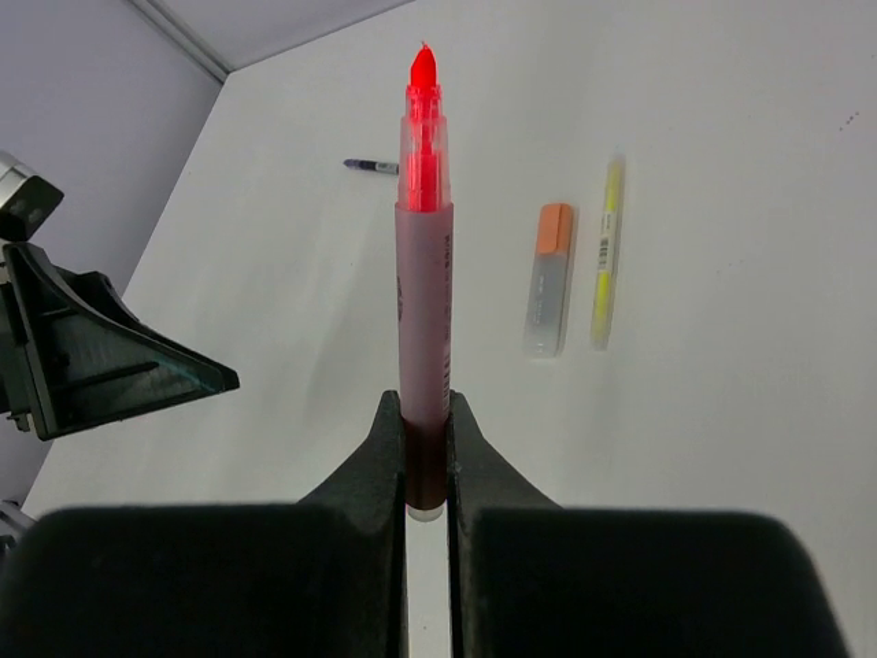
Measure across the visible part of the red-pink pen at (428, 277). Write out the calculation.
Physical size ≈ 1.0 cm
Opposite edges: (398, 277), (451, 277)
Size in pixels = 451 - 398 = 53 px
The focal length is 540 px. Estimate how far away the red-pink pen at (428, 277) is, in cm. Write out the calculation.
Depth = focal length * physical size / size in pixels = 540 * 1.0 / 53 = 10.2 cm
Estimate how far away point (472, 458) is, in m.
0.097
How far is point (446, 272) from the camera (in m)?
0.103
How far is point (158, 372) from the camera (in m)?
0.286
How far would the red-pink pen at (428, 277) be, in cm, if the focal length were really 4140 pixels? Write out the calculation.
Depth = focal length * physical size / size in pixels = 4140 * 1.0 / 53 = 78.1 cm
